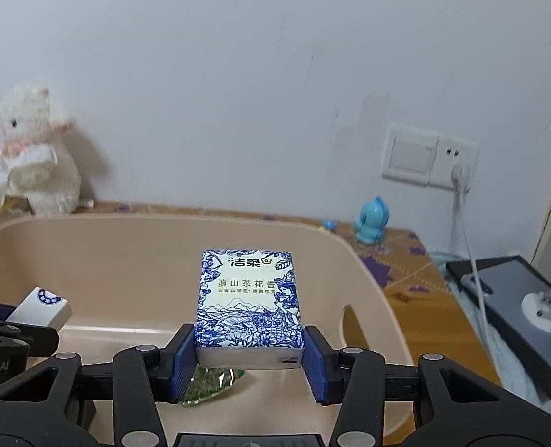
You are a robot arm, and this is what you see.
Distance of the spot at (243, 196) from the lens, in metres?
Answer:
0.608 m
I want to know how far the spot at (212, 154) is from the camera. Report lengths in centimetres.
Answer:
57.9 cm
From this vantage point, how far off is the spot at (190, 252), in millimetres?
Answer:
298 mm
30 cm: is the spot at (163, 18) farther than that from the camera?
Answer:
Yes
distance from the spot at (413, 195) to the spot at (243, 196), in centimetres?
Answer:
29.2 cm
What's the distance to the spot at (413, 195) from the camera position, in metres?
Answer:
0.601 m
